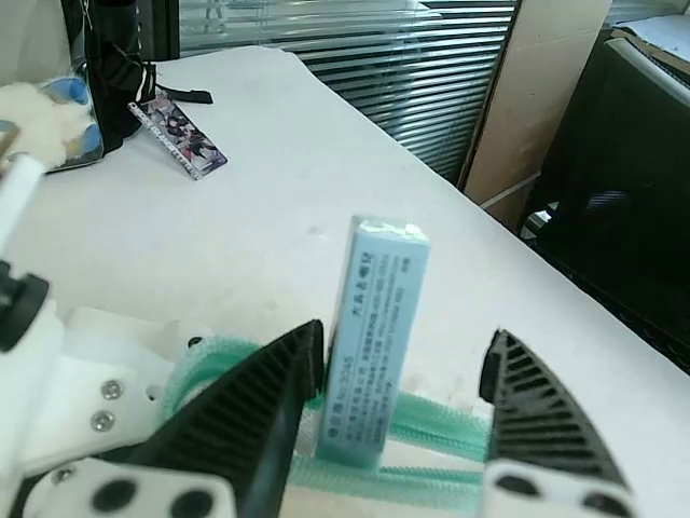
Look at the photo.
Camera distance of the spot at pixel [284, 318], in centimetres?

About 40.5 cm from the camera.

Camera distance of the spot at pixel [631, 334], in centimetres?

Roughly 48.1 cm.

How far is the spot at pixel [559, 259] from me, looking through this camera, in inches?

The spot at pixel [559, 259] sits about 28.4 in away.

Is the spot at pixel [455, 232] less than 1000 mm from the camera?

yes

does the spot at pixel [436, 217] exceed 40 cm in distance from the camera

yes

